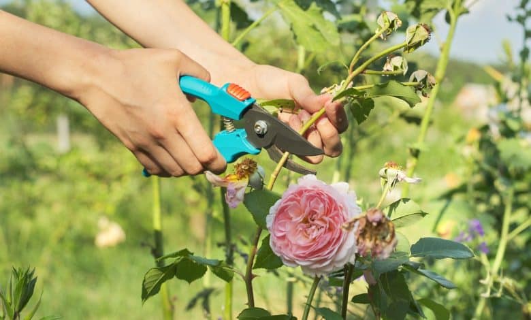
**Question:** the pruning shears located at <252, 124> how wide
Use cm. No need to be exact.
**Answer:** 6cm

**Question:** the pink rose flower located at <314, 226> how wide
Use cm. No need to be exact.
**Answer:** 8cm

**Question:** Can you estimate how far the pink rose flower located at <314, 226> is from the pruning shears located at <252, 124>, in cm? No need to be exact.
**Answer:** 15cm

